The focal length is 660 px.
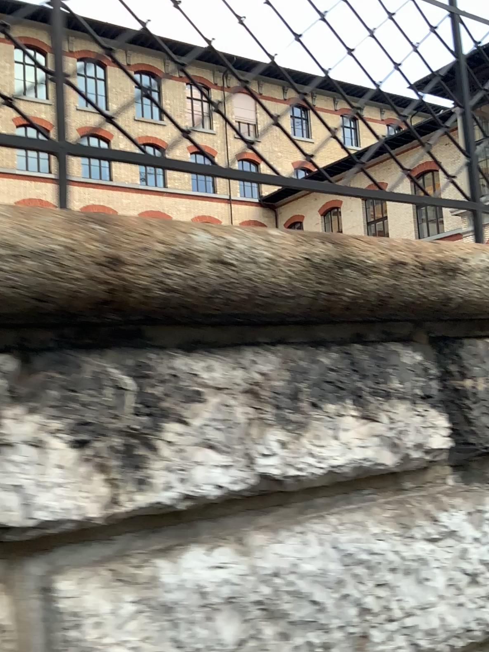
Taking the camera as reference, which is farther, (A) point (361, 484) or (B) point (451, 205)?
(B) point (451, 205)

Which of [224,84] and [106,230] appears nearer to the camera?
[106,230]

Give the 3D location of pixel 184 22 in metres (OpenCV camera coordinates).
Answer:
(-0.14, -0.73, 1.56)

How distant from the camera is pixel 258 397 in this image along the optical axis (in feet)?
4.73

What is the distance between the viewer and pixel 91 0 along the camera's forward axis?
55.8 inches

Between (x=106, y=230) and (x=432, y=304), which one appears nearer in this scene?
(x=106, y=230)

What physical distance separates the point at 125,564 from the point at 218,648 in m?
0.25

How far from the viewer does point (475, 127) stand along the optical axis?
2.11 metres

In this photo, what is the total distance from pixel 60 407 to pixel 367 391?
0.76 meters

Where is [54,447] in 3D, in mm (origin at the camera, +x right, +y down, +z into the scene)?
(-337, 214, 1168)

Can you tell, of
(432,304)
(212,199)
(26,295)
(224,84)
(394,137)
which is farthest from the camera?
(394,137)

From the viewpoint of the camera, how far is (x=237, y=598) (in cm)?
133

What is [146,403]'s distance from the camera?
1.29m

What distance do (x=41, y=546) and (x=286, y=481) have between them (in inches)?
20.8

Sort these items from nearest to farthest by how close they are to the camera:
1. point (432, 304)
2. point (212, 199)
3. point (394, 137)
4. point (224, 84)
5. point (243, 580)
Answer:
point (243, 580) < point (212, 199) < point (224, 84) < point (432, 304) < point (394, 137)

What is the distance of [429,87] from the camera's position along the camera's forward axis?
2.00m

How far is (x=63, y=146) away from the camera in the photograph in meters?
1.34

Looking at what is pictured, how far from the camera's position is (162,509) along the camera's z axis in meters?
1.35

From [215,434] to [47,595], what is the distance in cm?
42

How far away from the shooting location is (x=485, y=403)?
1874mm

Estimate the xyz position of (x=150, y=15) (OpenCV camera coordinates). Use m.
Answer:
(-0.22, -0.72, 1.50)

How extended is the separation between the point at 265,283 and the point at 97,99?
54cm

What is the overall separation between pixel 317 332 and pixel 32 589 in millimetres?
850
